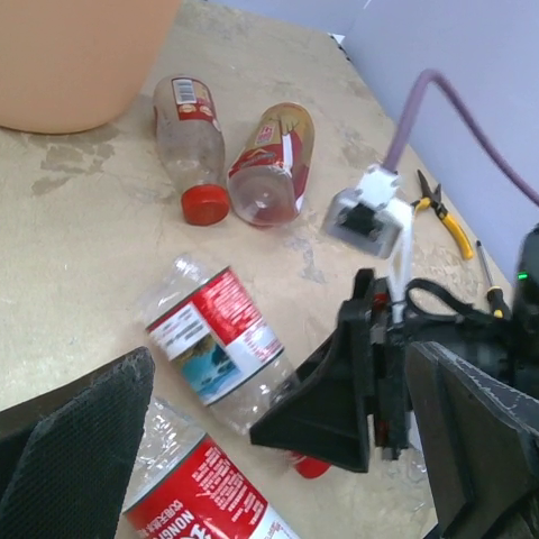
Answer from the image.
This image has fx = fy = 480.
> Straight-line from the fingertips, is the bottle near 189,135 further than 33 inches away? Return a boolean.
False
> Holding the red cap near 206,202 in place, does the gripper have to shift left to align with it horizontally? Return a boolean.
True
